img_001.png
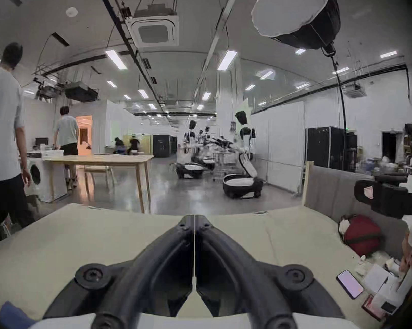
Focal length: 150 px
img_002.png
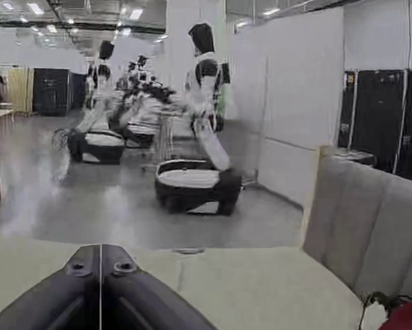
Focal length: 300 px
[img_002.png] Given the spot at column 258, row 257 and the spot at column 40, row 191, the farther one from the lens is the spot at column 40, row 191.
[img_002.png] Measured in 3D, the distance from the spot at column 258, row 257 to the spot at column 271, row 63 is 2.52 m.
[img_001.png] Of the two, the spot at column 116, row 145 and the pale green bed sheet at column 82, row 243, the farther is the spot at column 116, row 145.
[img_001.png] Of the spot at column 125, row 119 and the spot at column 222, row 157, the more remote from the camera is the spot at column 125, row 119.
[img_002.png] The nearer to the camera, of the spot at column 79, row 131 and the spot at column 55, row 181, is the spot at column 55, row 181.
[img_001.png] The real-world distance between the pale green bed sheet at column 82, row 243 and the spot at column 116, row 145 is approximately 6.24 m.
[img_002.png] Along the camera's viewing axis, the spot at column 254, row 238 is 2.20 m out.
